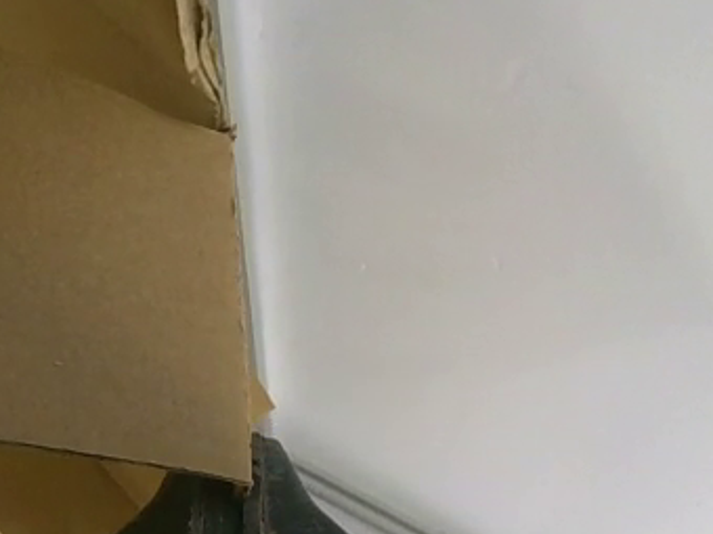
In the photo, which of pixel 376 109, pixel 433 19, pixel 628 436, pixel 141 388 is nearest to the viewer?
pixel 141 388

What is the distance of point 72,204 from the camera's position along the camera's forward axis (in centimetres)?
11.4

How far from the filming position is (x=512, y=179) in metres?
0.59

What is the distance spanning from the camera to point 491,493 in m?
0.91

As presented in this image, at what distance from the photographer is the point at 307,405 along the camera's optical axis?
0.99 m

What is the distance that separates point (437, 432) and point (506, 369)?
0.543 feet

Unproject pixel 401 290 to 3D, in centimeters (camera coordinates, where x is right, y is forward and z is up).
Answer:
(3.9, 74.2, -2.1)

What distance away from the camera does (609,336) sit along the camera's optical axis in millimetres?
656

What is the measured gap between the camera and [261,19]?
603 mm

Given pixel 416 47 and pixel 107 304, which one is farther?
pixel 416 47

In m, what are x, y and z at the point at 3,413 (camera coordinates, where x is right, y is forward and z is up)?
(-0.045, 0.100, -0.019)

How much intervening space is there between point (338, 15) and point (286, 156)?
151mm

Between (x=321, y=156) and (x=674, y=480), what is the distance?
41.5 centimetres

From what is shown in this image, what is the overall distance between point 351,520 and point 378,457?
0.432 feet

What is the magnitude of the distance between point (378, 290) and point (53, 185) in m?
0.65

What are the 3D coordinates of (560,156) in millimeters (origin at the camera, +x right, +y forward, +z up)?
(131, 564, 71)

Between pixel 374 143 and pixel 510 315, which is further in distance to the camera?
pixel 510 315

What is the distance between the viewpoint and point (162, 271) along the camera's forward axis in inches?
4.53

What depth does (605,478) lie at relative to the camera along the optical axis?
78.6 cm

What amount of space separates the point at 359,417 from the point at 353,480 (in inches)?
6.65

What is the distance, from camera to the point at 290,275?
810mm

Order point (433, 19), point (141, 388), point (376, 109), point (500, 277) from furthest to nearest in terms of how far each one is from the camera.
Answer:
point (500, 277) > point (376, 109) > point (433, 19) > point (141, 388)

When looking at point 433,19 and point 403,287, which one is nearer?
point 433,19
